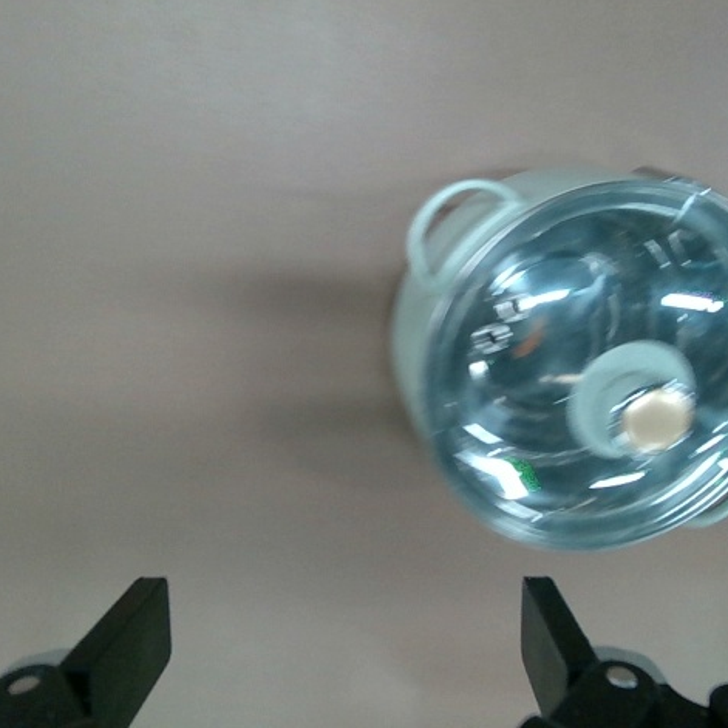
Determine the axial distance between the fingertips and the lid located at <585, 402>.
about 0.16 m
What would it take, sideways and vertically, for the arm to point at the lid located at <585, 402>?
right: 0.12 m, up: 0.03 m
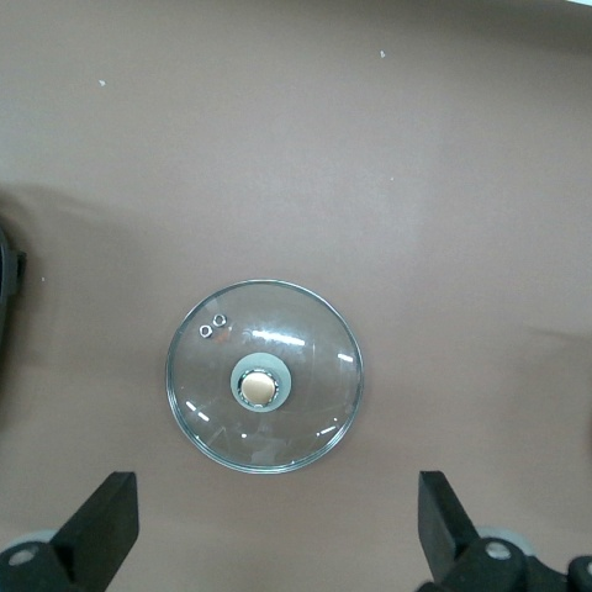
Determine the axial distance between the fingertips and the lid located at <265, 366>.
about 0.39 m
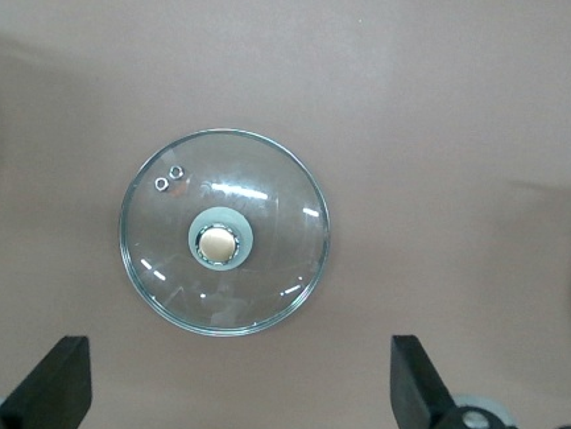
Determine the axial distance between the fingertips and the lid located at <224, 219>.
about 0.39 m
